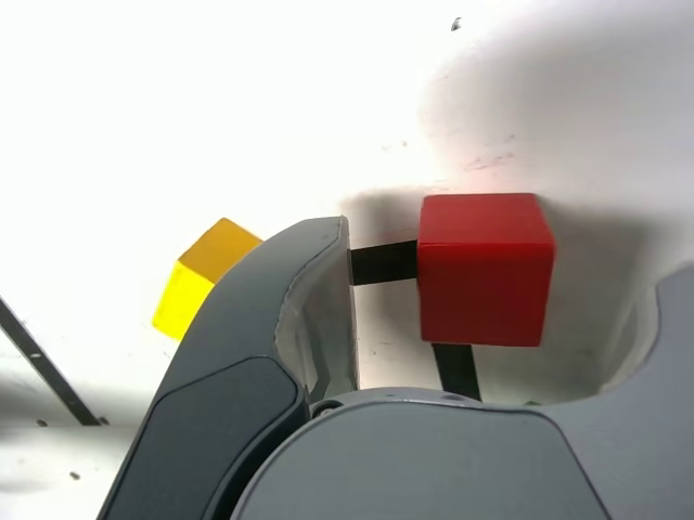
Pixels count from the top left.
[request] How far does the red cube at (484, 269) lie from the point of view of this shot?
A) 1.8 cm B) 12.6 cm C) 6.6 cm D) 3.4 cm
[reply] B)
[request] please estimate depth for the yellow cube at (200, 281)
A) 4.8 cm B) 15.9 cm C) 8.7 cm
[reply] B)
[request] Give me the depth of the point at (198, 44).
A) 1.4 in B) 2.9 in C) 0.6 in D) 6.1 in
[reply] D)
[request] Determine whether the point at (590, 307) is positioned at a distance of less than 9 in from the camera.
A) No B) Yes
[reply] B)
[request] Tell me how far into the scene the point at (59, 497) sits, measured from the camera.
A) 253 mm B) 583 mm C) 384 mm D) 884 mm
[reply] C)
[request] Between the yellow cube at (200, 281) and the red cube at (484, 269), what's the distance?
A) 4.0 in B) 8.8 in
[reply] A)
